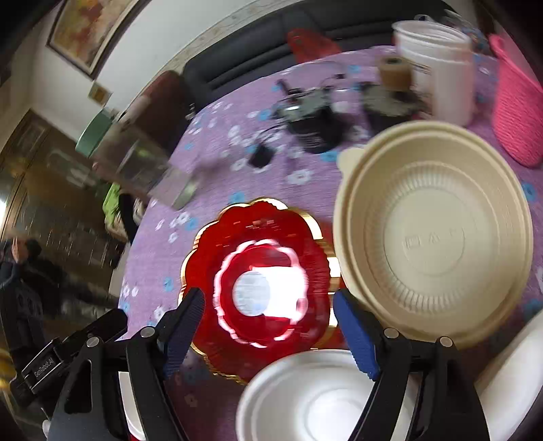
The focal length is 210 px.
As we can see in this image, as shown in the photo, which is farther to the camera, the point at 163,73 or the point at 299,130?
the point at 163,73

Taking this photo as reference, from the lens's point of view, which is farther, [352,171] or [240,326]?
[240,326]

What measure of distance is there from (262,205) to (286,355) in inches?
5.18

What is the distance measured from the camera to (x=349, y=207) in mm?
122

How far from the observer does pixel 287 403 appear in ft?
0.408

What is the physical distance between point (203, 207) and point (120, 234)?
2442mm

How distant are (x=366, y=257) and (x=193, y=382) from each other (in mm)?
228

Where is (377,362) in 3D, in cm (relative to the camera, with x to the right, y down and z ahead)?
(4.0, 4.7, 5.8)

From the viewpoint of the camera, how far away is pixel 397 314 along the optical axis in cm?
10.3

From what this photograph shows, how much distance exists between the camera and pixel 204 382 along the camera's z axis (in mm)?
182

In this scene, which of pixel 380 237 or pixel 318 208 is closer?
pixel 380 237

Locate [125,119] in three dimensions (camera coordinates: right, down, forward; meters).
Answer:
(-0.896, -0.724, 0.934)

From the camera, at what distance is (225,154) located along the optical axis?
0.321 meters

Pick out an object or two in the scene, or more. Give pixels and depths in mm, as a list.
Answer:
- white plate (316, 400): 123 mm
- lone red plate (258, 288): 192 mm

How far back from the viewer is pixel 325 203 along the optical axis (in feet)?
0.625

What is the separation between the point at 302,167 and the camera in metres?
0.224

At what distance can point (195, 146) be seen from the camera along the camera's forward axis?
39.6cm

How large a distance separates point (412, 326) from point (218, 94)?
4.818 feet
